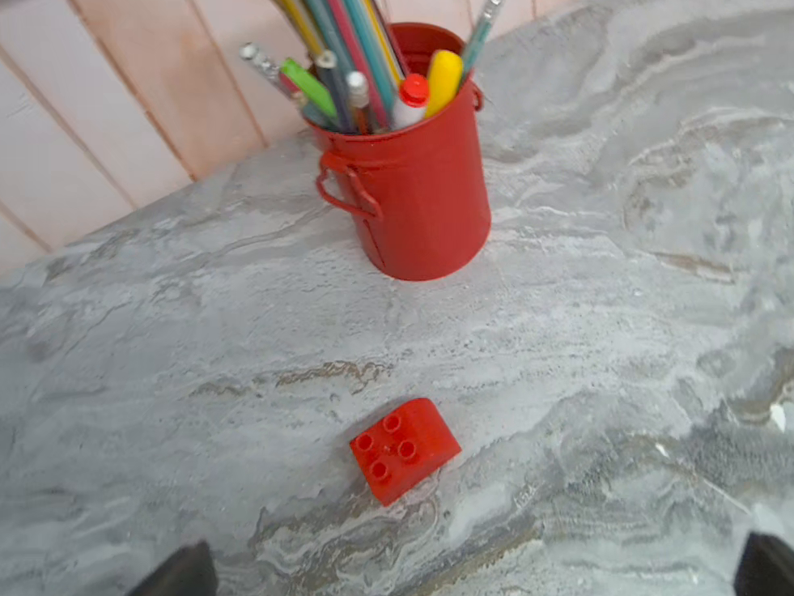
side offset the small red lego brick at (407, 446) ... Left: 3.5 cm
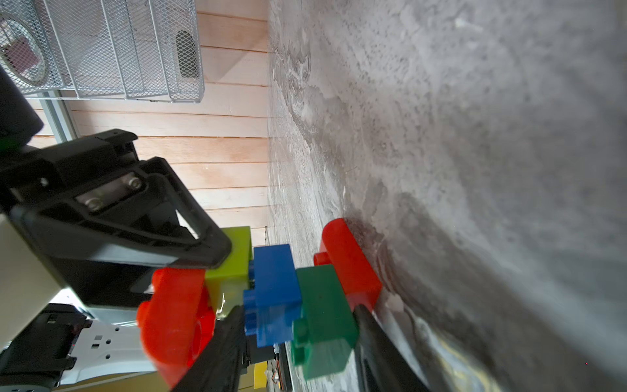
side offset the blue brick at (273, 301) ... Left: 1.2 cm
